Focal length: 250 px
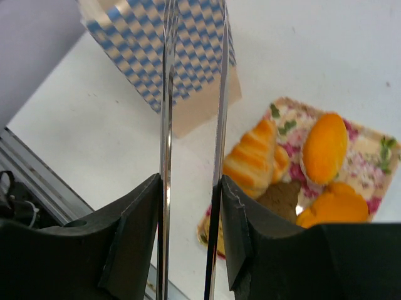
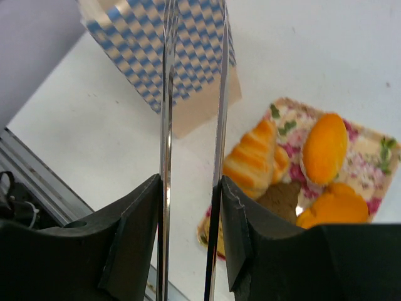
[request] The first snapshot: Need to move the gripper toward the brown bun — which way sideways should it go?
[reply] right
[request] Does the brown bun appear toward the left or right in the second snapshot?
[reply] right
